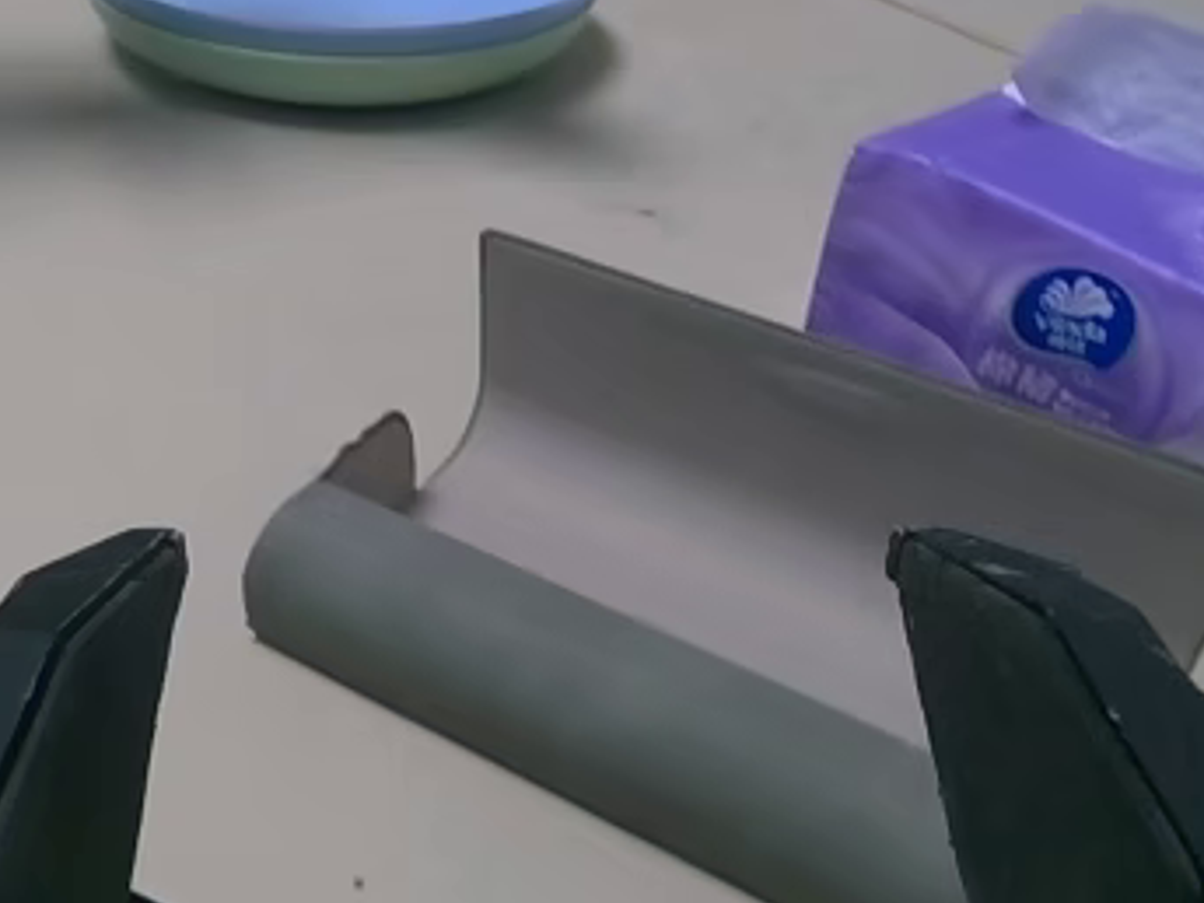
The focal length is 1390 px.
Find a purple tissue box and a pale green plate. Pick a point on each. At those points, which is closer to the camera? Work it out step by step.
Purple tissue box: pixel (1027, 260), depth ≈ 29.1 cm
Pale green plate: pixel (306, 78), depth ≈ 44.6 cm
Comparison: 29.1 < 44.6
Closer to the camera: purple tissue box
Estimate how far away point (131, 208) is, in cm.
40.2
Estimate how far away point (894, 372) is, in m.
0.252
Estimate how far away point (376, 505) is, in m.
0.256
